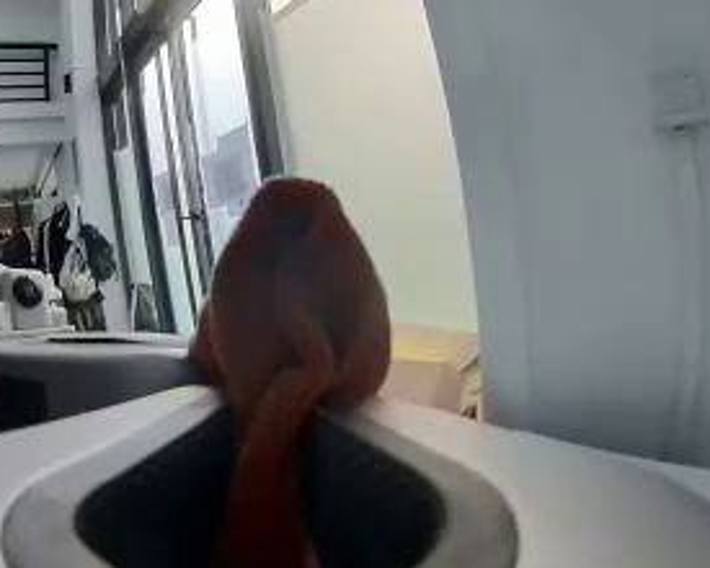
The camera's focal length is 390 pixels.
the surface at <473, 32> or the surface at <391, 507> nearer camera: the surface at <391, 507>
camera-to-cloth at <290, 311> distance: 10 cm
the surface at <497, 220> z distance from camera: 69 cm
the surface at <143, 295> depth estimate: 319 cm
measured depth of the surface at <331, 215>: 10 cm
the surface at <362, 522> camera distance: 9 cm
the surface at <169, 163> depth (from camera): 217 cm
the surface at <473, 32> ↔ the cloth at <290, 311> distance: 72 cm
